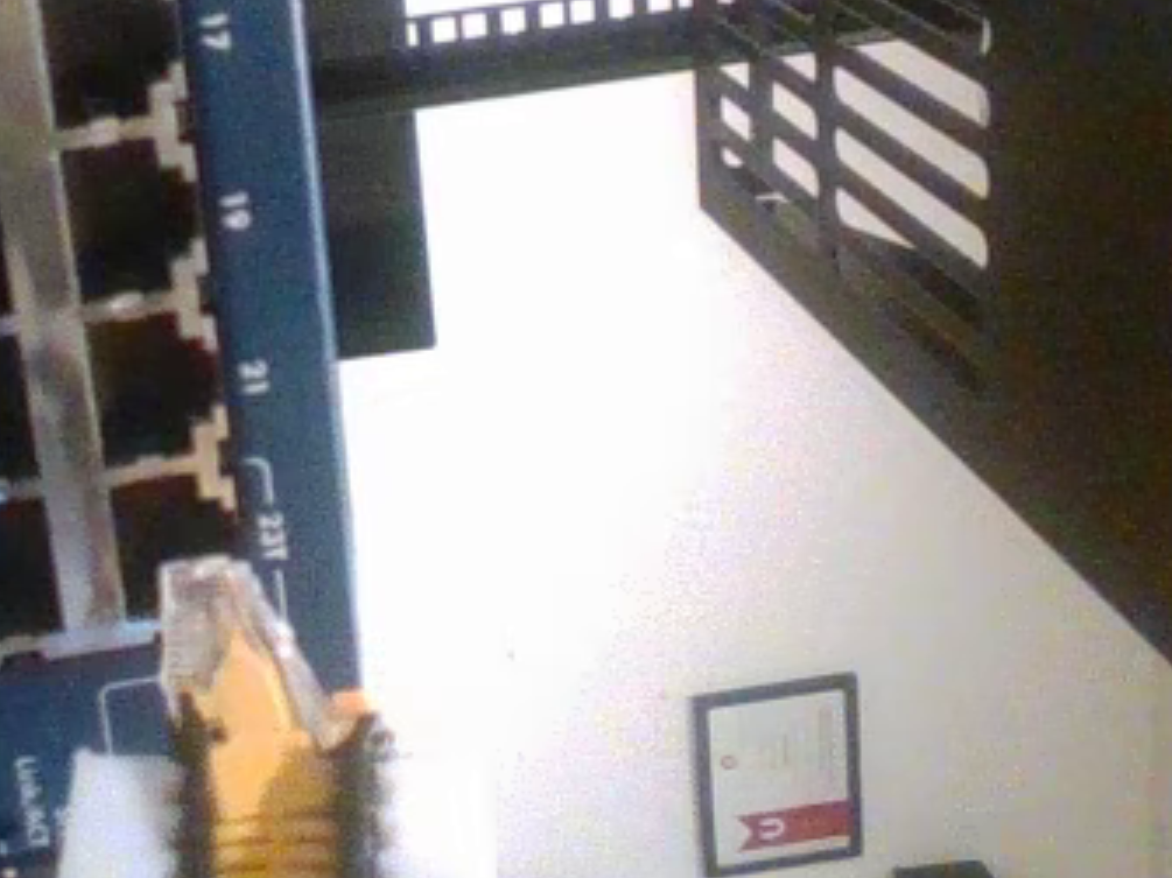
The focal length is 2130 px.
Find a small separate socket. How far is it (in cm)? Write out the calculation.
Position in the image: (138, 218)
Edges: (124, 141), (143, 290)
Span in the image = sqrt((143 - 124)^2 + (290 - 141)^2) = 150 px
True span ≈ 1.2 cm
Depth = focal length * true span / span in the image = 2130 * 1.2 / 150 = 17.0 cm
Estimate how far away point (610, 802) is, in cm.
402.7
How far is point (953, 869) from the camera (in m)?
4.120
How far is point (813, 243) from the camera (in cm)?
54.1
